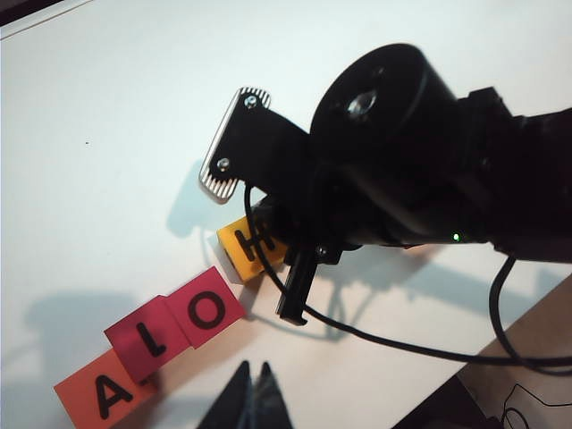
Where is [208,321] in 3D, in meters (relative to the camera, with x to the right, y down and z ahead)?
(-0.072, 0.090, 0.346)

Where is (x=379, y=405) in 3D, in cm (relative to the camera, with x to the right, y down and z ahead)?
(8.2, 18.2, 39.0)

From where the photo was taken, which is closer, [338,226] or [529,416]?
[338,226]

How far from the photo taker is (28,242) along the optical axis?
1.284ft

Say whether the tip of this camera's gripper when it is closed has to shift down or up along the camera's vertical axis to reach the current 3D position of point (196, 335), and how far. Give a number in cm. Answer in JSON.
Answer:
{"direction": "down", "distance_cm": 6.3}

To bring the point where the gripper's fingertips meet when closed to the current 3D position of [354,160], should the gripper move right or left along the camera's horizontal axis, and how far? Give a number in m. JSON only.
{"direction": "right", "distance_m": 0.035}

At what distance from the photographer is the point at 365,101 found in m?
0.180

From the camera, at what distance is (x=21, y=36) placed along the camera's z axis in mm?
442

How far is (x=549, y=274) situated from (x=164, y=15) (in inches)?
20.37

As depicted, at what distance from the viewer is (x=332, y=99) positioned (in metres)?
0.199

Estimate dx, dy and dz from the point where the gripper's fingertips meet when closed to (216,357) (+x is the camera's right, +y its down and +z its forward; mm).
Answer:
(-63, 97, 290)

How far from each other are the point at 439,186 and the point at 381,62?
62 mm

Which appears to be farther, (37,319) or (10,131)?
(10,131)

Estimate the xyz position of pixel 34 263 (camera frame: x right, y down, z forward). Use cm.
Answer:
(-24.6, 4.5, 38.7)

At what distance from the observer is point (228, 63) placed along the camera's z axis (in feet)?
1.515

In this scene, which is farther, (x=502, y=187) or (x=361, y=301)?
(x=361, y=301)

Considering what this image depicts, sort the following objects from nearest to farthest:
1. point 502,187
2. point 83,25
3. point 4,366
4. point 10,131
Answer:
point 502,187
point 4,366
point 10,131
point 83,25

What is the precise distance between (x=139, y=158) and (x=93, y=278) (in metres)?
0.128

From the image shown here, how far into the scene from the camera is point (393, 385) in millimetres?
396

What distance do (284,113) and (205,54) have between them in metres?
0.114

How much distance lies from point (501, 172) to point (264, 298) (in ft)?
0.895

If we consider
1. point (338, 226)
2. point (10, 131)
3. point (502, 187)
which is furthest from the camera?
point (10, 131)

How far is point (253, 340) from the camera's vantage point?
0.392 metres

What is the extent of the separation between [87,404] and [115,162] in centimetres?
22.8

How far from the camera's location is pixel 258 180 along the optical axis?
0.256 meters

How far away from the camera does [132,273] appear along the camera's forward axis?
39.5cm

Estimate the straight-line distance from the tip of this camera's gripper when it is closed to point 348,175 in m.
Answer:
0.112
